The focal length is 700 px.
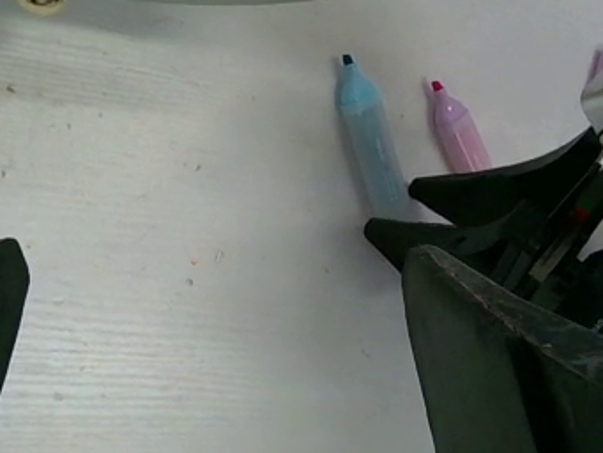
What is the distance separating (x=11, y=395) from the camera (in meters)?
0.294

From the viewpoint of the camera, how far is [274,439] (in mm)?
374

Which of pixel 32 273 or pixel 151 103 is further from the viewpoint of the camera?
pixel 151 103

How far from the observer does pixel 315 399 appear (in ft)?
1.270

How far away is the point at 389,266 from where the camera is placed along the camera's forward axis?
409mm

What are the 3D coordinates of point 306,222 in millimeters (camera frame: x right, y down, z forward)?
(2, -3, 374)

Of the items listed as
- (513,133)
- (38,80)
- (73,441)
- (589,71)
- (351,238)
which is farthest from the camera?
(589,71)

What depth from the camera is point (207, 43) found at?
1.089ft

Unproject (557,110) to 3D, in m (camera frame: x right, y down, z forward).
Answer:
(0.173, -0.079, 0.483)

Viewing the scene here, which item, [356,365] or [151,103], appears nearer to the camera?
[151,103]

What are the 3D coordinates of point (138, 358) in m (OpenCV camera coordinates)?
(-0.077, 0.062, 0.326)

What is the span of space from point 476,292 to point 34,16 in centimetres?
24.3

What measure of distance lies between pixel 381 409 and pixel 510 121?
19.9 cm

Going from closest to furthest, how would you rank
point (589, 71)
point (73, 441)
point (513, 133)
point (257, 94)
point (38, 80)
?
point (38, 80)
point (73, 441)
point (257, 94)
point (513, 133)
point (589, 71)

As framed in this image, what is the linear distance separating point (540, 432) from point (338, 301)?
0.993 ft

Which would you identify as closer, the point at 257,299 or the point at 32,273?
the point at 32,273

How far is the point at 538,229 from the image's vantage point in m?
0.298

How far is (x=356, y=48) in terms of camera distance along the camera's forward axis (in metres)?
0.383

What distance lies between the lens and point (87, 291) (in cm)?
30.9

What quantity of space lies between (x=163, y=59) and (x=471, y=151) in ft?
0.646

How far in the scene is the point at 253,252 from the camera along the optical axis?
1.170 feet

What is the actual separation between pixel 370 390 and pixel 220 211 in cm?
14.3

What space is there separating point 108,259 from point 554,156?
0.211 meters
